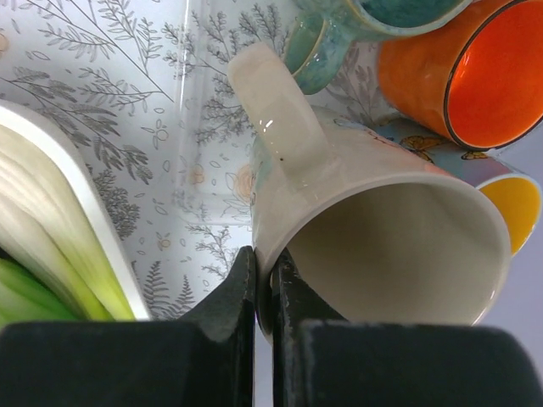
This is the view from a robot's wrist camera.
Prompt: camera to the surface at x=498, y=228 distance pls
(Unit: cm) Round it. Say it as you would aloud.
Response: Twelve centimetres

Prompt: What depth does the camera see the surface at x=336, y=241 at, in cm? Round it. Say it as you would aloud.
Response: Twenty centimetres

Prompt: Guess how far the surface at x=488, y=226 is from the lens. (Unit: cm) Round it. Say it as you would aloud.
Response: Thirteen centimetres

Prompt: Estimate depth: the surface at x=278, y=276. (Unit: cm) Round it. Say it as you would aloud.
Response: Eleven centimetres

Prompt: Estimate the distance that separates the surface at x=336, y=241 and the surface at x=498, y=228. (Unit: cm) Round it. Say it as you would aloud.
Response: Nine centimetres

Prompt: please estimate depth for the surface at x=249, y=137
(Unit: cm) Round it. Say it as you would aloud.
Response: Twenty-eight centimetres

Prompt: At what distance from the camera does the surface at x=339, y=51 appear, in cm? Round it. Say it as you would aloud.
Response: Nineteen centimetres

